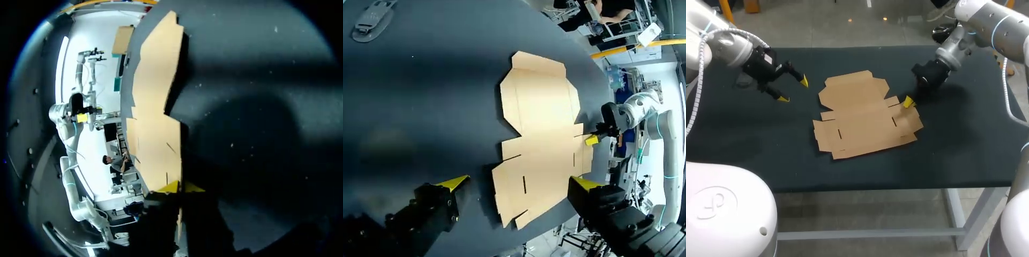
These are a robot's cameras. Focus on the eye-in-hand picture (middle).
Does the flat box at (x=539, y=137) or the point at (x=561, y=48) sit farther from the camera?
Probably the point at (x=561, y=48).

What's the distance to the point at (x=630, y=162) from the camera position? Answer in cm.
It's about 129.3 cm away.

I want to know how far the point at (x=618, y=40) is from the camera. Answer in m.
Somewhere near 2.270 m.

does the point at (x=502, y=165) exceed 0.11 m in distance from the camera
Yes

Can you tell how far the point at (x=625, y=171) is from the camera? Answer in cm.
Roughly 117.4 cm.

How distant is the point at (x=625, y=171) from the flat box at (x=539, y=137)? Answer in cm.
They're about 155.1 cm apart.

